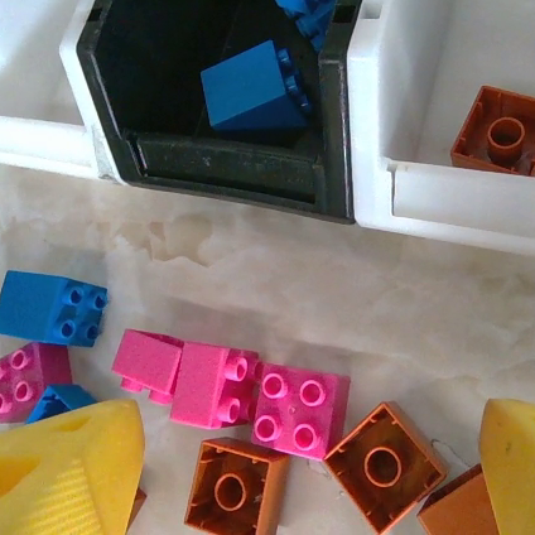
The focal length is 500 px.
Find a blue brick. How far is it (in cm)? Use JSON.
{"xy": [47, 308], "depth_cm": 23.4}
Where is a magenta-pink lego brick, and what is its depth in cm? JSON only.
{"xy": [302, 403], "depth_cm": 19.2}
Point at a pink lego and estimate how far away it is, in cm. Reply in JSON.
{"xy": [215, 399], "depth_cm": 19.2}
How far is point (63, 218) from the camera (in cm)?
29.0
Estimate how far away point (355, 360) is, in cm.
20.9
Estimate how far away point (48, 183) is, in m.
0.303
